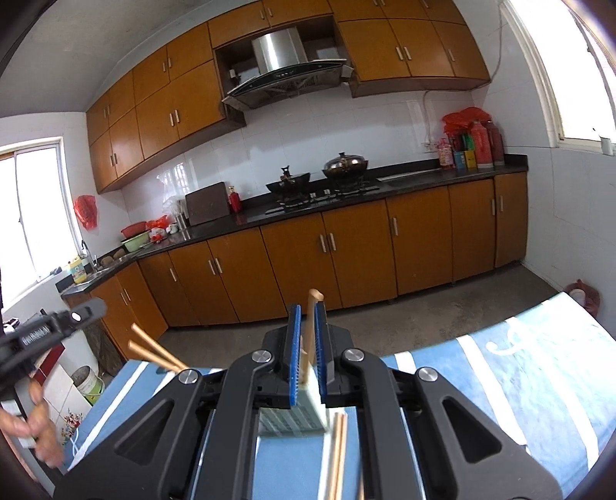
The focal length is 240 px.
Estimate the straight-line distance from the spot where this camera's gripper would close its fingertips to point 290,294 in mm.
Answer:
1419

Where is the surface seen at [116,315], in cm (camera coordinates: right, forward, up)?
(-135.4, 123.0, -46.6)

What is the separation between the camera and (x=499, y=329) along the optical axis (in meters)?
0.340

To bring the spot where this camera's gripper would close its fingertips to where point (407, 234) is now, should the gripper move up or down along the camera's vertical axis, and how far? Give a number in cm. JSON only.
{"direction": "up", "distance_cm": 12.7}

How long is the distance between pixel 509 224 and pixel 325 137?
1.516 m

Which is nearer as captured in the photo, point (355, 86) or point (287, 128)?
point (355, 86)

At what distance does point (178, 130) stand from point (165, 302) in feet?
4.410

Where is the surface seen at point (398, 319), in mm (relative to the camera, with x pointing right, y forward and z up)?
(556, 1336, -428)

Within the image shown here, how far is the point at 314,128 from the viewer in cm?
165.8

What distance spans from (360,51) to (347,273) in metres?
1.471

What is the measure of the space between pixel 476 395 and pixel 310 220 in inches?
46.48

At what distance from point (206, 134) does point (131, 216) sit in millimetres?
1371

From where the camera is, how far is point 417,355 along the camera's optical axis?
0.371m

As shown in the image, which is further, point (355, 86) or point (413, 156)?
point (413, 156)

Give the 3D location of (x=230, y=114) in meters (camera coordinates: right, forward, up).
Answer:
(-0.537, 1.391, 0.941)

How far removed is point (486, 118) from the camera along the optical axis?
3.987ft

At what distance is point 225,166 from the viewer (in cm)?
181.2

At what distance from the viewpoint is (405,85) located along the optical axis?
1.318 metres

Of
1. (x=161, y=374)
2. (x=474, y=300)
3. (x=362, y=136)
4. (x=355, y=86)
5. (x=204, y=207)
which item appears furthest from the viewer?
(x=204, y=207)

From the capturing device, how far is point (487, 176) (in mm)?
1120

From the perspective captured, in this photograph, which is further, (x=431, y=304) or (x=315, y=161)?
(x=315, y=161)

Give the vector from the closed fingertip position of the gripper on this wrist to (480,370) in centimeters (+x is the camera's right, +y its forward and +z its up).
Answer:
(28.9, 15.2, -16.6)

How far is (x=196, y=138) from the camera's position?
60.16 inches

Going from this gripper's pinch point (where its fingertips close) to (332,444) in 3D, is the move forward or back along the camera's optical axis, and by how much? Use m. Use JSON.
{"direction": "forward", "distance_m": 0.125}

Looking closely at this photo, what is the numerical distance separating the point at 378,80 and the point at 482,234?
3.949 ft

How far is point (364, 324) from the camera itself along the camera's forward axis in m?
1.400

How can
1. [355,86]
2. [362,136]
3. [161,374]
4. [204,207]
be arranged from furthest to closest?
1. [204,207]
2. [362,136]
3. [355,86]
4. [161,374]
